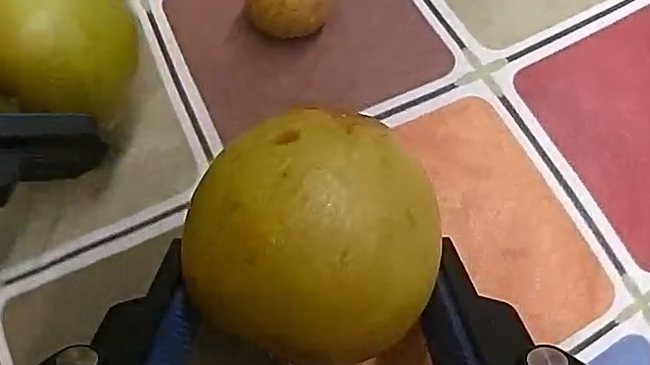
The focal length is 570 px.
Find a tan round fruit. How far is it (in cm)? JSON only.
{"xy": [314, 223], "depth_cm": 8.6}
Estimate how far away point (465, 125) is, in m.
0.146
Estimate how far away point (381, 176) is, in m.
0.092
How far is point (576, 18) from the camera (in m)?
0.159
